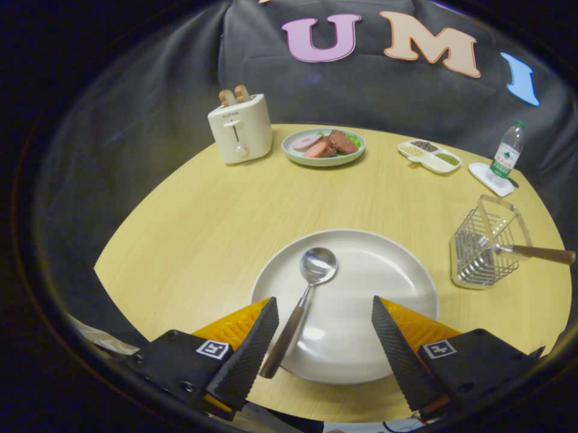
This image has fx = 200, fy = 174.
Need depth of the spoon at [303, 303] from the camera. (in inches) Roughly 7.8in from the viewpoint.
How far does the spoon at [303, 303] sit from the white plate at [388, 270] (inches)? Around 4.4in, point to point.
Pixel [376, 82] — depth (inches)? Close to 17.9in.
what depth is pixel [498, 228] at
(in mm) The camera is 163mm from pixel [498, 228].
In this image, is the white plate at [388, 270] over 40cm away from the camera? Nope
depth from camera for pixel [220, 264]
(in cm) It's roughly 27.5cm from the lens.
